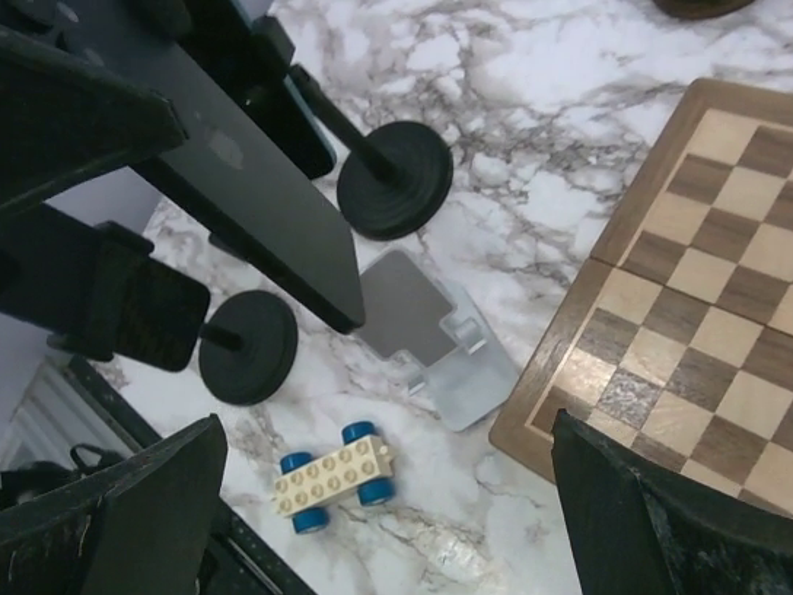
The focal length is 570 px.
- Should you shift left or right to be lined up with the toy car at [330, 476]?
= left
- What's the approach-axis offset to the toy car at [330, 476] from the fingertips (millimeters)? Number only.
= 130
